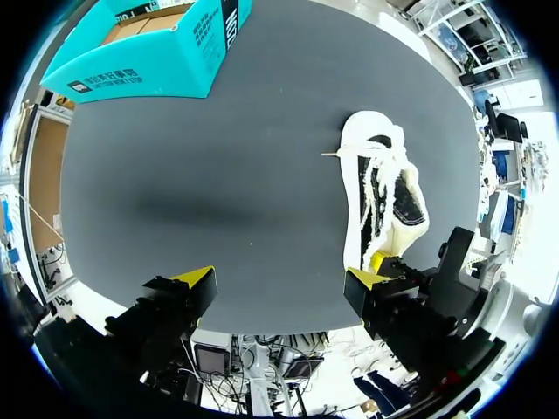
Question: How distant is the point at [226, 72] from the point at [235, 132]?
a) 10.3 cm
b) 7.1 cm
c) 21.7 cm
d) 15.0 cm
Answer: a)

Question: Seen from the camera, which is farther off, the point at [382, 166] or the point at [226, 72]?
a) the point at [382, 166]
b) the point at [226, 72]
Answer: b)

Question: How far is the point at [300, 223] from me, looking through this camera?
a) 54.7 cm
b) 118.4 cm
c) 25.2 cm
d) 256.6 cm
Answer: c)

Question: Camera-to-point at [230, 94] range?
a) 21.9 cm
b) 37.0 cm
c) 13.0 cm
d) 62.3 cm
Answer: a)

Question: Find the distance between the point at [180, 63] and the camera.
a) 12.4 cm
b) 7.4 cm
Answer: a)

Question: Next, the distance between the point at [230, 94] and the point at [180, 63].
a) 14.8 cm
b) 4.6 cm
c) 10.0 cm
d) 6.8 cm
Answer: c)

Question: what depth is the point at [235, 132] at
a) 91.2 cm
b) 22.6 cm
c) 45.4 cm
Answer: b)

Question: How far away does the point at [290, 133] sit from the point where this was shot?
a) 23.8 cm
b) 103.6 cm
c) 11.4 cm
d) 49.7 cm
Answer: a)

